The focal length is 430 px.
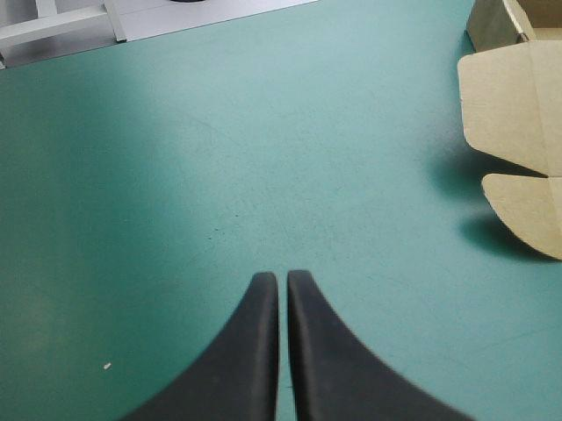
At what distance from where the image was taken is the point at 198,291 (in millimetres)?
455

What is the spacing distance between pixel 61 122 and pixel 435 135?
20.38 inches

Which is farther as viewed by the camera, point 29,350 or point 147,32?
point 147,32

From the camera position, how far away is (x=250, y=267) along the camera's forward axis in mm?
472

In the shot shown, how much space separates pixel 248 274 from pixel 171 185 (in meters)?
0.159

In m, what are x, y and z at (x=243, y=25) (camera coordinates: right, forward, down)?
(-0.059, 0.755, -0.283)

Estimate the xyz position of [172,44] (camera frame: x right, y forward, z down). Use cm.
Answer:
(-17.5, 72.6, -24.2)

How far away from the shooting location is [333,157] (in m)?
0.564

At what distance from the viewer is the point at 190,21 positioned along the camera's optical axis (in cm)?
195.0

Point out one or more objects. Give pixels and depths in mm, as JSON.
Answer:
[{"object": "box", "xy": [514, 115], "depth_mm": 522}]

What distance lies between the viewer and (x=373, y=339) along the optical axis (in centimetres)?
41.9

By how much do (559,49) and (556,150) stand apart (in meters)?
0.135

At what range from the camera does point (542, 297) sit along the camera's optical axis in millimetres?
440

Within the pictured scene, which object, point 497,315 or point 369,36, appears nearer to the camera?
point 497,315

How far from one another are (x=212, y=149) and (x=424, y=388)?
14.56 inches

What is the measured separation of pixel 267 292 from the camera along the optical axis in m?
0.101

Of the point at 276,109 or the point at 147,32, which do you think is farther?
the point at 147,32

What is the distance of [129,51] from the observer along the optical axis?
0.718 meters
